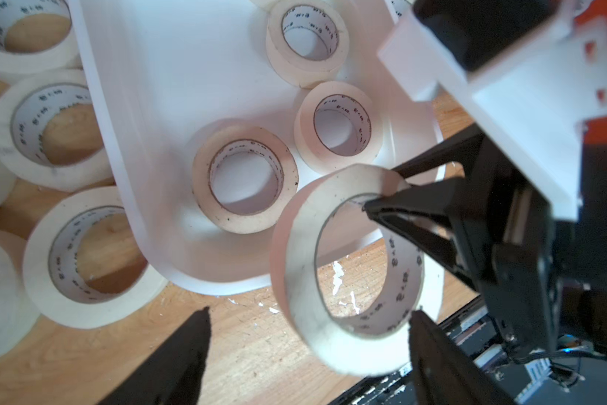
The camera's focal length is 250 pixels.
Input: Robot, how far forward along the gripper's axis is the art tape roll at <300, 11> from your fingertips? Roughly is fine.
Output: Approximately 34 cm
